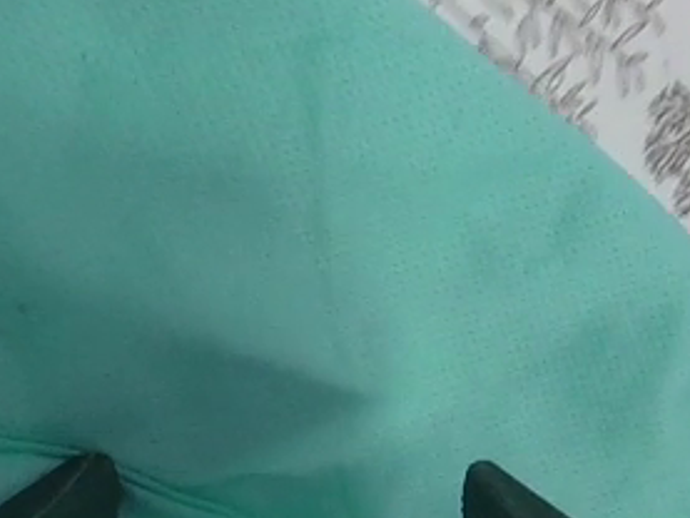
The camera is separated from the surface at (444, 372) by 167 mm.
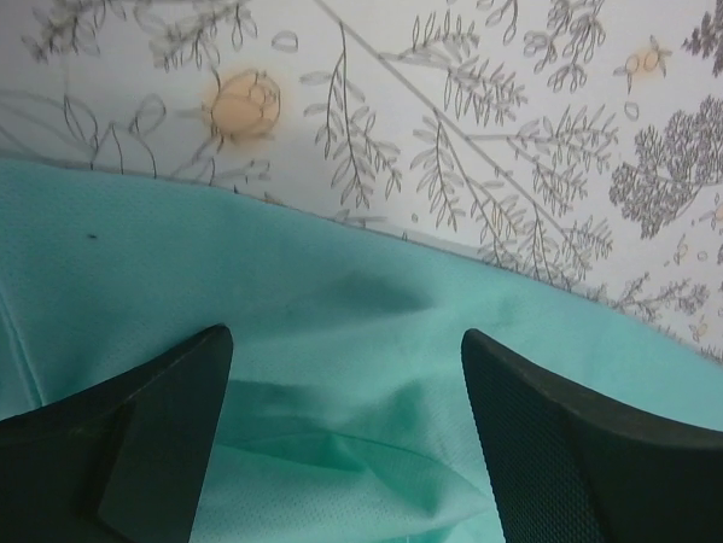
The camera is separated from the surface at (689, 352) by 264 mm.
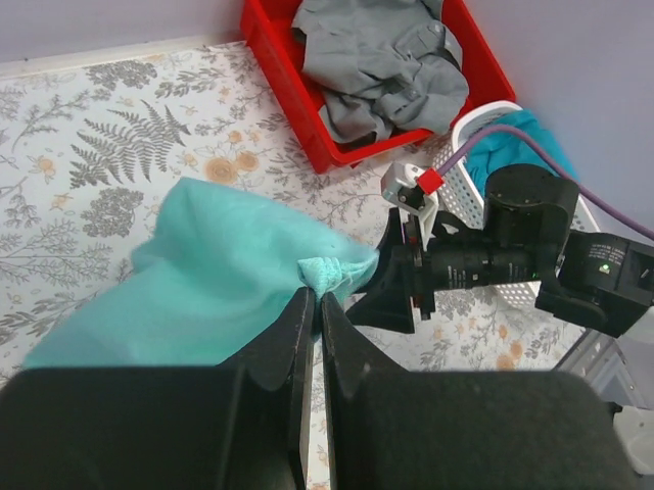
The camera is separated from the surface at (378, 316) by 422 mm.
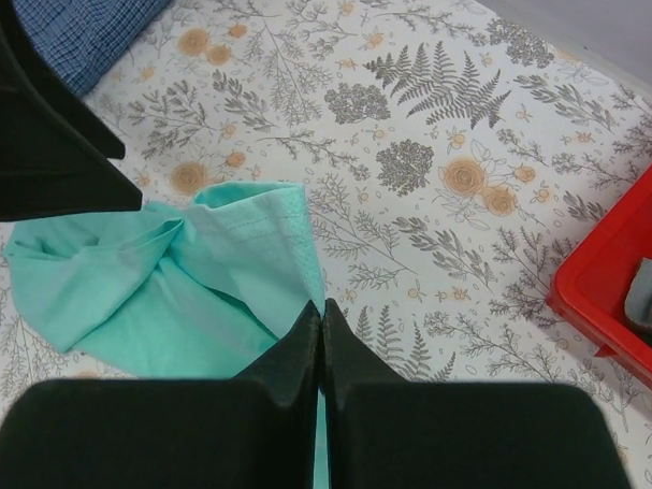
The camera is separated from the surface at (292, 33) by 497 mm.
